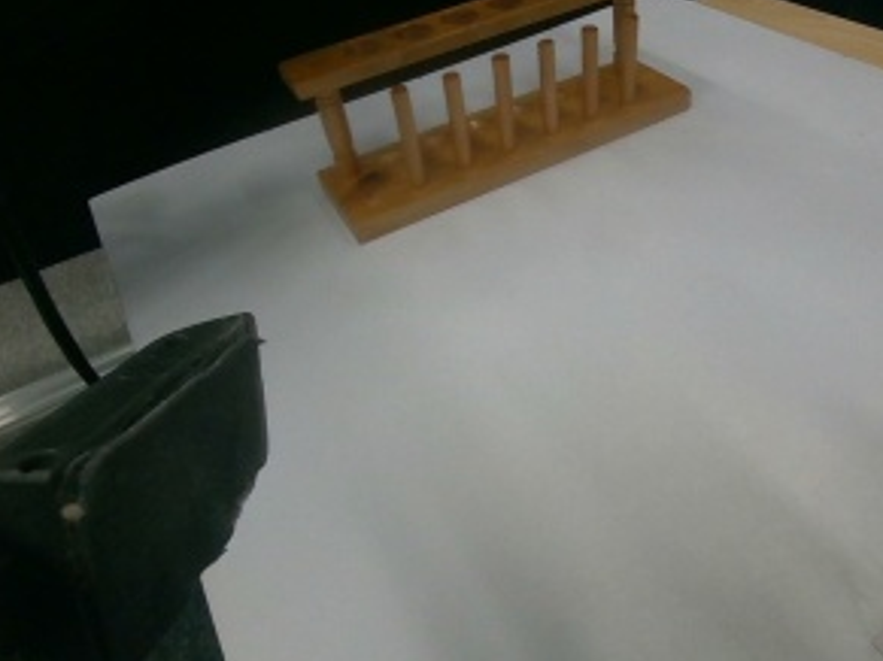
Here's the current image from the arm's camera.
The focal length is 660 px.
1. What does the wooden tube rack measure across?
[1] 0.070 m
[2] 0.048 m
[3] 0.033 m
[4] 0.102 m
[4]
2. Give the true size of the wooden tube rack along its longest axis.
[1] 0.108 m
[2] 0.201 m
[2]
